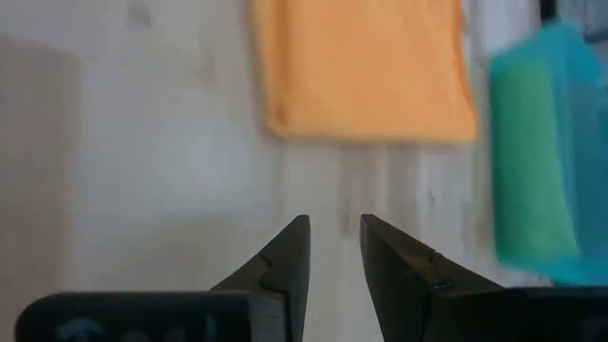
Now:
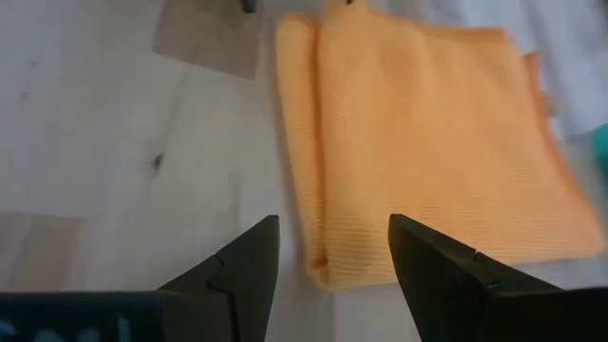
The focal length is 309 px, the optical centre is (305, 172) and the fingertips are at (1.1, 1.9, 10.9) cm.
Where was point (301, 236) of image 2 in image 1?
[263, 93]
